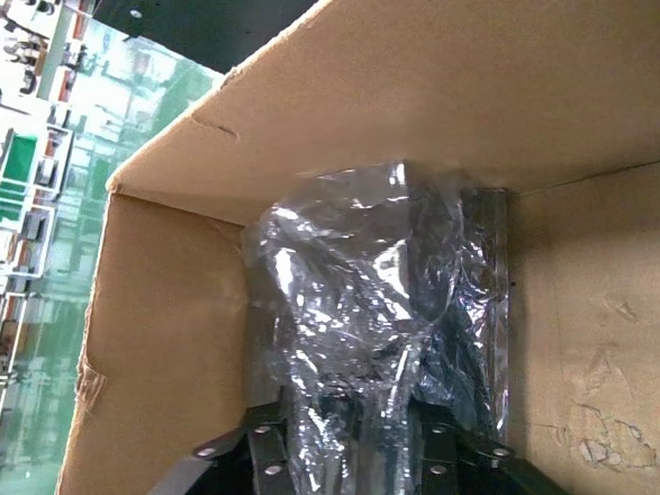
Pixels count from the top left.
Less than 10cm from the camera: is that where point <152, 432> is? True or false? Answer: False
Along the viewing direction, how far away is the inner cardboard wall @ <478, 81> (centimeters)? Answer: 14.3cm
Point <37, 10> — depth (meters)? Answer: 3.679m
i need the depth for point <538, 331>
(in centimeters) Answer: 21.1cm
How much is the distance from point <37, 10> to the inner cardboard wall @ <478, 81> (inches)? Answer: 188.3in
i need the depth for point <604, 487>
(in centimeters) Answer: 18.1cm
